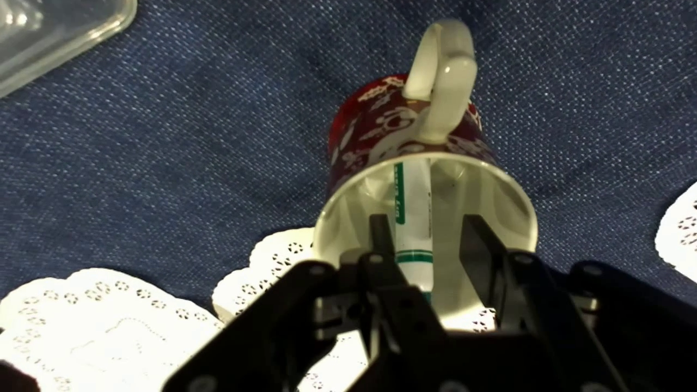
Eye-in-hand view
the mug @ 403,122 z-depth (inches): 6.4
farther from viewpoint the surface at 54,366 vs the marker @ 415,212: surface at 54,366
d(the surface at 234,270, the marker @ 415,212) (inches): 6.9
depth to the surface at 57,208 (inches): 10.5
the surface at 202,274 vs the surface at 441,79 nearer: surface at 441,79
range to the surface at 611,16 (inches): 7.7
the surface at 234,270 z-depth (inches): 11.7
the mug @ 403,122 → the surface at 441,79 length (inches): 1.3
